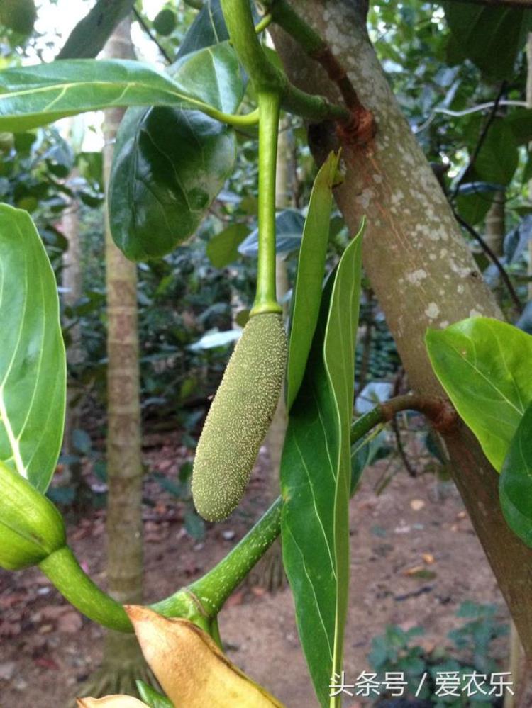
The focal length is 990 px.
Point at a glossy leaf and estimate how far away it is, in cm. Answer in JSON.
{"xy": [323, 476], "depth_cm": 33.9}
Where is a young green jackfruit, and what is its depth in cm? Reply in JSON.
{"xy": [239, 417], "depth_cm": 35.5}
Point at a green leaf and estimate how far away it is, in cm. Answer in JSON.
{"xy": [309, 276], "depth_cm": 34.7}
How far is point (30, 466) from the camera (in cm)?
39.3
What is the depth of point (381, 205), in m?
0.435
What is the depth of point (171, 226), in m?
0.463
